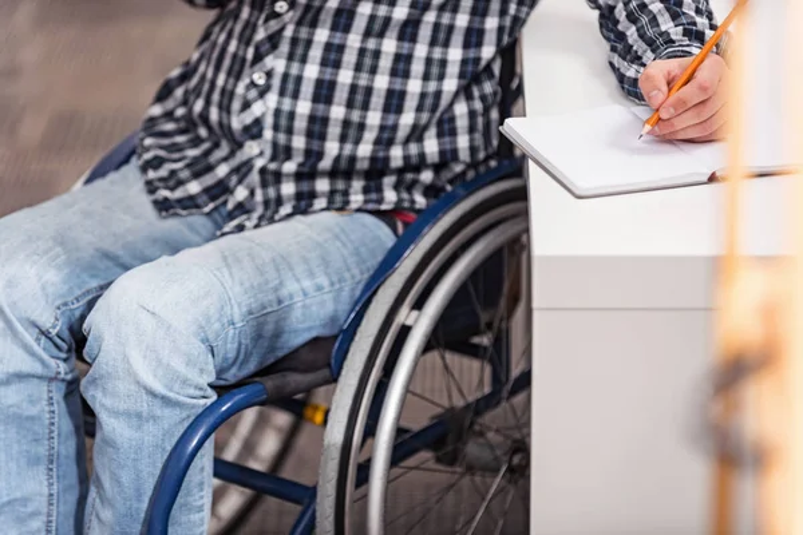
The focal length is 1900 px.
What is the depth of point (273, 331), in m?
2.016
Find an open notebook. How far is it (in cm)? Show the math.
Pixel: (622, 155)
Edges: (502, 131), (788, 169)
Apparent size = √((788 − 502)² + (169 − 131)²) = 289 px
True size ≈ 27.0 cm
Depth = focal length × true size ÷ apparent size = 1900 × 27.0 ÷ 289 = 177.5 cm
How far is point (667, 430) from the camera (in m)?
1.652
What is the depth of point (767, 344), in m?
1.229
